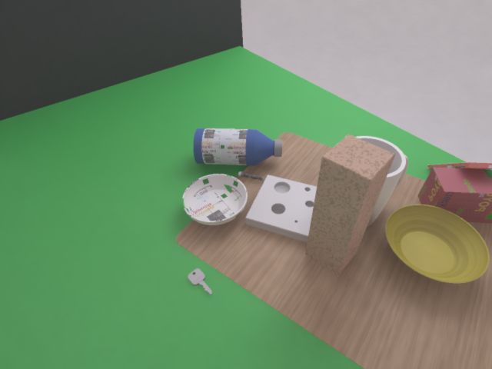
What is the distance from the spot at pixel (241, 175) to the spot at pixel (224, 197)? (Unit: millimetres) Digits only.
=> 57
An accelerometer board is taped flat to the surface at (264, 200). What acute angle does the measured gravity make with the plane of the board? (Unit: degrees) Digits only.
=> 90
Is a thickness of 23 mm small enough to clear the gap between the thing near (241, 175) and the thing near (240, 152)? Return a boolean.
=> False
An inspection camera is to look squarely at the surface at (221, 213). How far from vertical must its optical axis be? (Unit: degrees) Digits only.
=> 0
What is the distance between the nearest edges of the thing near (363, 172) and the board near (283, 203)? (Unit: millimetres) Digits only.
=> 7
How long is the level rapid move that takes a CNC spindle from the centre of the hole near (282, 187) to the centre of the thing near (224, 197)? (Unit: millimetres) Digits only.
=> 108
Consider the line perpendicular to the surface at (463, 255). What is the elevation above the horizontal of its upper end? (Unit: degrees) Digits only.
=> 48
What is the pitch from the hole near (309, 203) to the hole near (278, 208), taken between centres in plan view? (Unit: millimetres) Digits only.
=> 49
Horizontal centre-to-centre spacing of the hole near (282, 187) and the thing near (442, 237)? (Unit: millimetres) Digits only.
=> 217
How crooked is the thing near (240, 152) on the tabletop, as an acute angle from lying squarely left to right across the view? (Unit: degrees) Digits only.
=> 6
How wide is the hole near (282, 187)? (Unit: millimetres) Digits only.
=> 26
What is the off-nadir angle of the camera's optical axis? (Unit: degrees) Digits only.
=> 45
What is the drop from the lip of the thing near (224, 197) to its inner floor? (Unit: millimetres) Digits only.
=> 21
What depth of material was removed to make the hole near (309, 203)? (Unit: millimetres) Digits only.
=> 9
